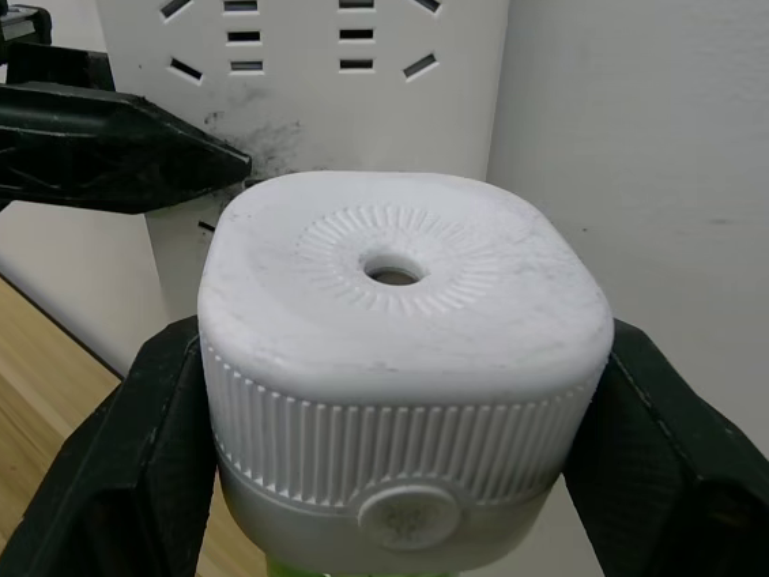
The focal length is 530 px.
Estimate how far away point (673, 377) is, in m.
0.070
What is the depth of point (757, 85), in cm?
12.1
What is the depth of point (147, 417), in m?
0.065
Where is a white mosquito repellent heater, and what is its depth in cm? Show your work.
Position in the image: (403, 306)
Edge pixels: (204, 381), (599, 381)
Apparent size = 599 - 204 = 395 px
Real size ≈ 5.1 cm
Depth = focal length · real size / apparent size = 530 · 5.1 / 395 = 6.8 cm
